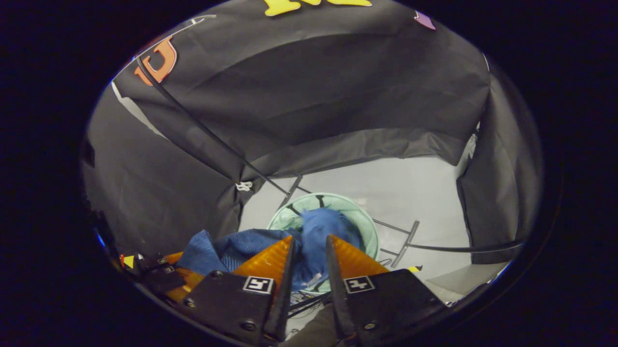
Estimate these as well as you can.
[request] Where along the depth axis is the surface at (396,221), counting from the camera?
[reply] 72.1 centimeters
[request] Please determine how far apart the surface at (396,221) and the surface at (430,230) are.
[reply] 22.5 centimeters
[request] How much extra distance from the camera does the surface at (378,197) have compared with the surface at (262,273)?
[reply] 75.5 centimeters
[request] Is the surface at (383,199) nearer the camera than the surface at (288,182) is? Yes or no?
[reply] yes
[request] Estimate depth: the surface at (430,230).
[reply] 60.8 centimeters
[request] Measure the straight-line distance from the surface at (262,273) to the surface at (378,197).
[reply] 87.0 centimeters
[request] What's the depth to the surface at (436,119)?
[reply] 58.0 centimeters
